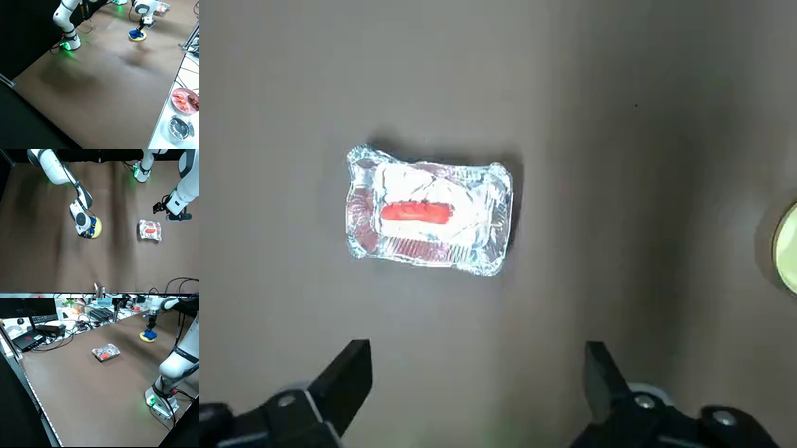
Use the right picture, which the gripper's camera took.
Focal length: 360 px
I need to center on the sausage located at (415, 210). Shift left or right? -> left
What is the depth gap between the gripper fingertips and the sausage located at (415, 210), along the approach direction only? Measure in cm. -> 37 cm
